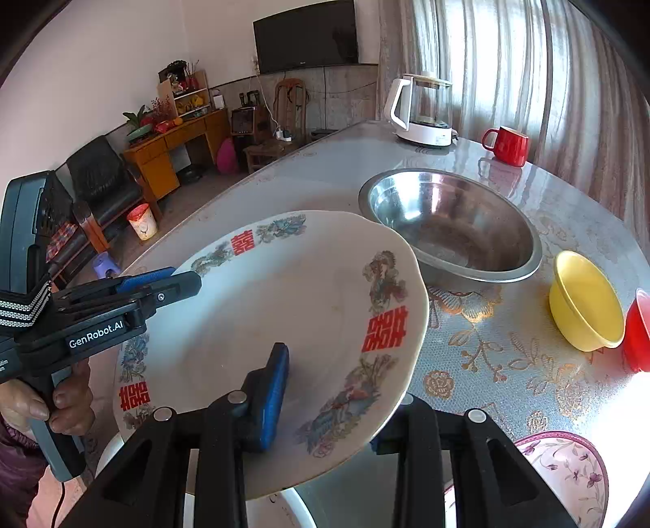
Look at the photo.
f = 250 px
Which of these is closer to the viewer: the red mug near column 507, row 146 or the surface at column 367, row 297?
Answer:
the surface at column 367, row 297
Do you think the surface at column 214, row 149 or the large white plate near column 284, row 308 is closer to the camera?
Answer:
the large white plate near column 284, row 308
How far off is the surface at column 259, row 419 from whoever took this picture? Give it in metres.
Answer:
0.070 metres
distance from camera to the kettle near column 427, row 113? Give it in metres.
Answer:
0.401 metres
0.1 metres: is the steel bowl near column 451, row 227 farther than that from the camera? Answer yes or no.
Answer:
yes
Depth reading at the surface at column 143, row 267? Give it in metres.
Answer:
0.247 metres
